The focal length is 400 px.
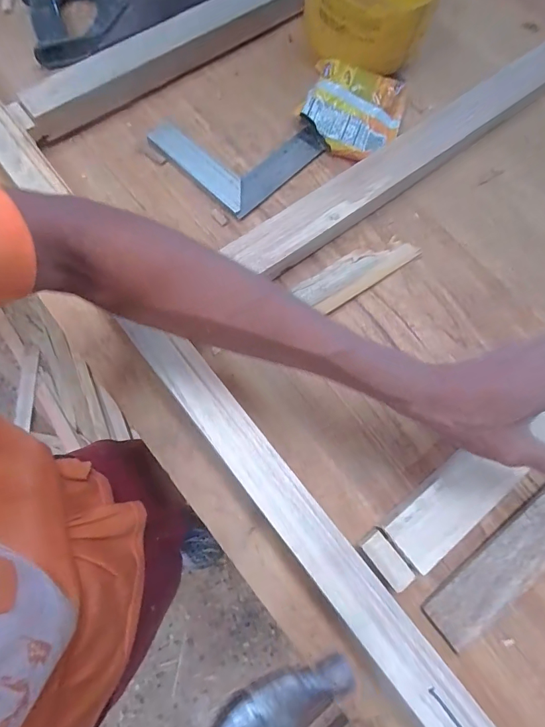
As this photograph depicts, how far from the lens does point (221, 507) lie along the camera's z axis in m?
0.36

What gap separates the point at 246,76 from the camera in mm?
515

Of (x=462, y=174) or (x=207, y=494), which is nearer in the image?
(x=207, y=494)

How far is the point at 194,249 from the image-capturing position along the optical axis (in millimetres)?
261

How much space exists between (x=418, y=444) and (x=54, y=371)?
1489 mm

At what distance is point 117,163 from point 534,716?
67.0 cm

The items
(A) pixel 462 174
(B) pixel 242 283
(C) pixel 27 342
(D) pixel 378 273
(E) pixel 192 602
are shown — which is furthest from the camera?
(C) pixel 27 342

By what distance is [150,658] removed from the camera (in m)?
1.22

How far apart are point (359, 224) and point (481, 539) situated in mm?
343

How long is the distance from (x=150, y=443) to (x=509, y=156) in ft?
1.74

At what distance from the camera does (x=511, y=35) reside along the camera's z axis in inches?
21.92

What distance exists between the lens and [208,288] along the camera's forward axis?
0.26 meters

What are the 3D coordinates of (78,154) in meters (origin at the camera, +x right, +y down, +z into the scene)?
(-0.233, -0.251, 0.480)

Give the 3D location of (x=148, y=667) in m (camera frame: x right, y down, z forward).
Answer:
(-0.377, 0.927, 1.218)

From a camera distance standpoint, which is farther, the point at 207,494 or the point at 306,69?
the point at 306,69

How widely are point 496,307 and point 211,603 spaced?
4.085 feet

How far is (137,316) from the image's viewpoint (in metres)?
0.28

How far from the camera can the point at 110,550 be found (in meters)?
0.42

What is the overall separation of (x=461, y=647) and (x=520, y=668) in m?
0.06

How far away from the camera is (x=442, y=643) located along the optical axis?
0.34 meters

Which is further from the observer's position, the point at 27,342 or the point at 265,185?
the point at 27,342

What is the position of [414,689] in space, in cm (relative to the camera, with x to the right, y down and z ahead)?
(10.1, 23.2, 28.4)

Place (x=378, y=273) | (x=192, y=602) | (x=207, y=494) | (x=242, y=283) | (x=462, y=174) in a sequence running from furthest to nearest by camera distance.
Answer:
(x=192, y=602)
(x=462, y=174)
(x=378, y=273)
(x=207, y=494)
(x=242, y=283)
